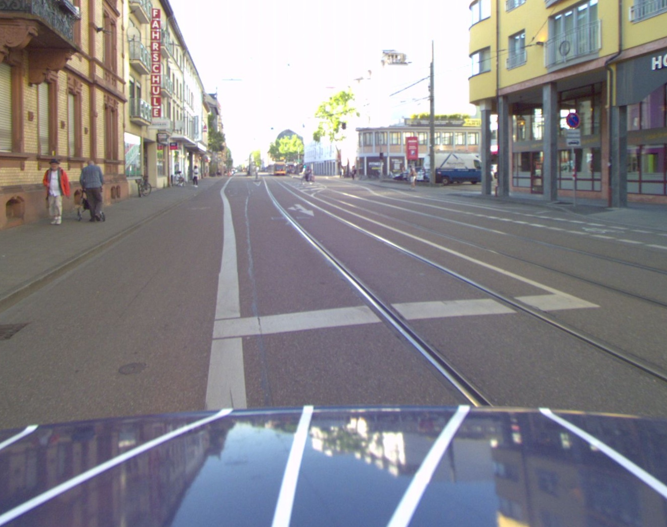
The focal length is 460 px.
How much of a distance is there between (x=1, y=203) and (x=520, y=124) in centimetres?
2232

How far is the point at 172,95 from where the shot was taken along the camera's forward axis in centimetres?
3137

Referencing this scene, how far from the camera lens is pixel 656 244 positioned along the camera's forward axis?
34.0 feet

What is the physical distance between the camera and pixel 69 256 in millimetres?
8500

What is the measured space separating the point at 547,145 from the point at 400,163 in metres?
38.8

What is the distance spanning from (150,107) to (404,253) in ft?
67.6

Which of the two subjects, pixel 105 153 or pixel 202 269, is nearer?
pixel 202 269

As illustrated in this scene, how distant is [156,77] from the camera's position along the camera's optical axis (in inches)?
984

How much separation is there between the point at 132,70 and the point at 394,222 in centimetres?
1664

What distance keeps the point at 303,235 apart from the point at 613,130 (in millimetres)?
11859

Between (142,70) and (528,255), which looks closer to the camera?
(528,255)

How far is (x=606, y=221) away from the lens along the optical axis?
14281mm

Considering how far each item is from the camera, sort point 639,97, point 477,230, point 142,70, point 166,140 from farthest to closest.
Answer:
1. point 166,140
2. point 142,70
3. point 639,97
4. point 477,230

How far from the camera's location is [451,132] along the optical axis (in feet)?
191

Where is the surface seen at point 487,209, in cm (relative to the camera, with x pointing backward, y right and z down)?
(-1805, 586, -216)

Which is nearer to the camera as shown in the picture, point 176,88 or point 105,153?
point 105,153

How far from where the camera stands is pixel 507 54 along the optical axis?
2074 centimetres

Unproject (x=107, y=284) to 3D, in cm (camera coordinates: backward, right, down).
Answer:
(-704, -348, 29)

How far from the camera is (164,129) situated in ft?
84.3

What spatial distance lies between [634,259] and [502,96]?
51.7 ft

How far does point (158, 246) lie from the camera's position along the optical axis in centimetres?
1025

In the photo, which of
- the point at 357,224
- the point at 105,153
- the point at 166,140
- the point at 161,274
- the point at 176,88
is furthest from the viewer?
the point at 176,88

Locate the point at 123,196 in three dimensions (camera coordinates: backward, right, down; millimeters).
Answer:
(-19630, -9309, -2961)
